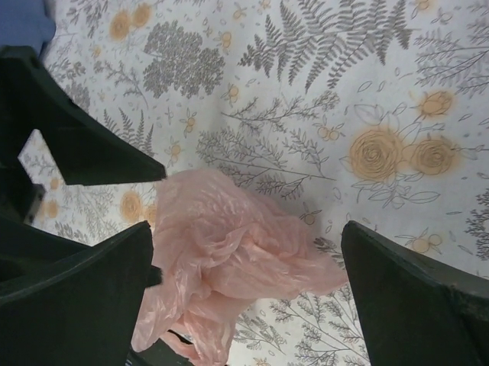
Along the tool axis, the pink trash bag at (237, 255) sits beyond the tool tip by 3.1 centimeters.
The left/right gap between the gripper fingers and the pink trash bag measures 0.7 centimeters left.
